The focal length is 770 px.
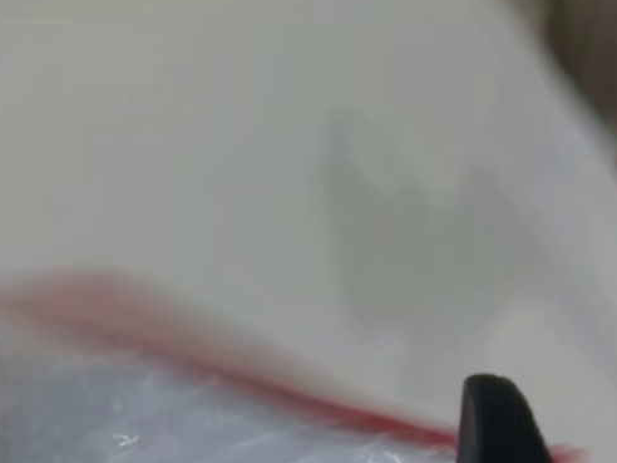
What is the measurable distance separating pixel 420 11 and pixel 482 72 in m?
0.067

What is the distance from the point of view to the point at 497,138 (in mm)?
540

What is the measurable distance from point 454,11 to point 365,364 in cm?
36.2

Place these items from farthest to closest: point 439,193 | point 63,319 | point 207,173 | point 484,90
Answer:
1. point 484,90
2. point 439,193
3. point 207,173
4. point 63,319

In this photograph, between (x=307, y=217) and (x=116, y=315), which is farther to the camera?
(x=307, y=217)

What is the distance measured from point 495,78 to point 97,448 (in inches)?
17.75

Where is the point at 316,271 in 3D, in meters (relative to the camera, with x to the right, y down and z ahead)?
(0.004, 0.018, 0.345)

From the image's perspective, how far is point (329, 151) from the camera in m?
0.397

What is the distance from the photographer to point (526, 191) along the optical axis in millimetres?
531

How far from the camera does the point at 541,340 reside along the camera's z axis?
0.449 m

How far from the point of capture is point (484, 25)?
2.032 ft

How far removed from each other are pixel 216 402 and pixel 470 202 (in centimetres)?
24.9

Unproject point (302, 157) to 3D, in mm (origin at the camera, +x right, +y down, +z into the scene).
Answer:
(-3, -37, 380)

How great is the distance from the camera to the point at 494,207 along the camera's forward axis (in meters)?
0.489

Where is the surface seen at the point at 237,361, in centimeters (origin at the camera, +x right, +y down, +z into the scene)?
(-2.7, 5.0, 29.1)

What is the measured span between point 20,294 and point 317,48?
0.821 feet

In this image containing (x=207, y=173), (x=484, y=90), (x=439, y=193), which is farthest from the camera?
(x=484, y=90)

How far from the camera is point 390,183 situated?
420mm

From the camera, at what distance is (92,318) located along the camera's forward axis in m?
0.259

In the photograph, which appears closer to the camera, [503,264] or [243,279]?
[243,279]

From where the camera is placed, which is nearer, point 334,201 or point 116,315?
point 116,315

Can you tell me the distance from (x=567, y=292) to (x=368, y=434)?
0.236 m

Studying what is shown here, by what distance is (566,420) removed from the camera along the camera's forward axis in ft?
1.397
